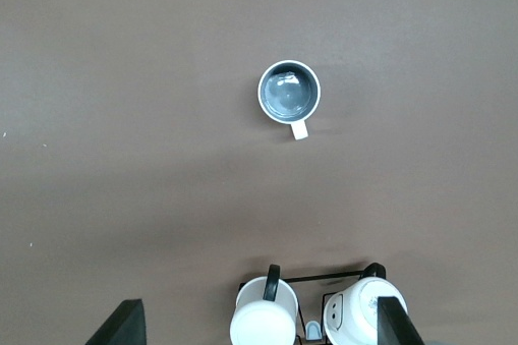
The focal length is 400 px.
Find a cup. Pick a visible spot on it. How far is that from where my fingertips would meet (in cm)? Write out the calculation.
Where the fingertips would meet: at (261, 304), depth ≈ 16.4 cm
Cup: at (288, 88), depth ≈ 59.2 cm
Forward = object depth - fingertip depth = 59.2 - 16.4 = 42.8 cm
Right of the fingertips ≈ 1.2 cm
Down from the fingertips ≈ -17.0 cm
Straight-line distance = √(forward² + right² + down²) = √(42.8² + 1.2² + (-17.0)²) = 46.1 cm
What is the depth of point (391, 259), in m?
0.656
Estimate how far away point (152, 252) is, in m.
0.655
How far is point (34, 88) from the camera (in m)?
0.608
